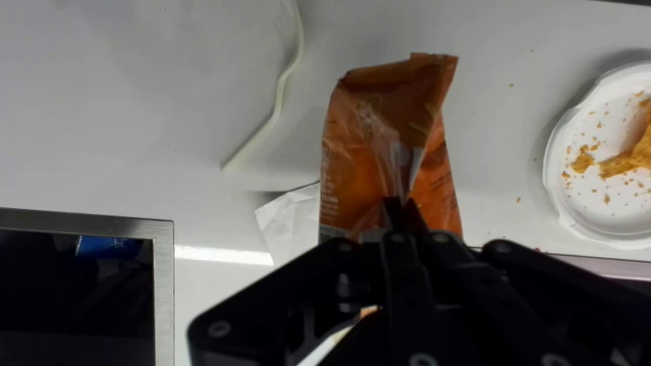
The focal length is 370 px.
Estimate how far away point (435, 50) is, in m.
0.285
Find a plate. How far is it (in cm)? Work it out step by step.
Pixel: (600, 216)
Opposite edges: (596, 79), (596, 234)
Apparent size = 234 - 79 = 155 px
Actual size ≈ 12.5 cm
Depth = focal length * actual size / apparent size = 370 * 12.5 / 155 = 29.8 cm
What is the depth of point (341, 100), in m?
0.172
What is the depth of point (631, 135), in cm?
30.1
